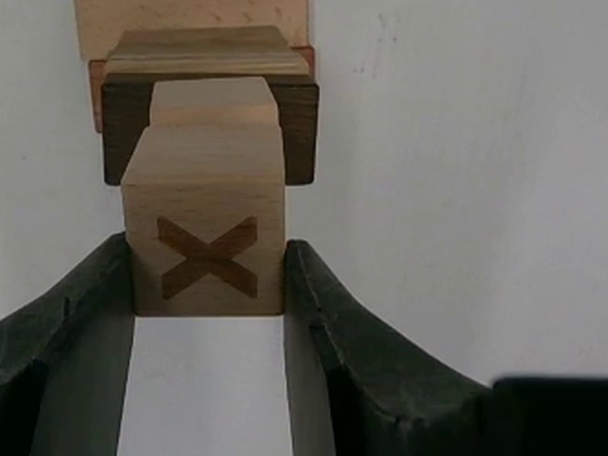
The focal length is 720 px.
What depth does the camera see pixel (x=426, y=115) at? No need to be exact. Pixel (x=426, y=115) sits about 315 mm away.
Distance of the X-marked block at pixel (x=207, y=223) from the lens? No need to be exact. It's roughly 132 mm from the lens.
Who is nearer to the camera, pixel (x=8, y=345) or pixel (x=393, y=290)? Pixel (x=8, y=345) is closer to the camera.
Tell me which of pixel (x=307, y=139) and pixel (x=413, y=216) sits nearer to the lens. That's pixel (x=307, y=139).
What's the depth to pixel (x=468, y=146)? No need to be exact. 324 mm.
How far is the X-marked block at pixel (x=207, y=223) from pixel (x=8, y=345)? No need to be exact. roughly 52 mm
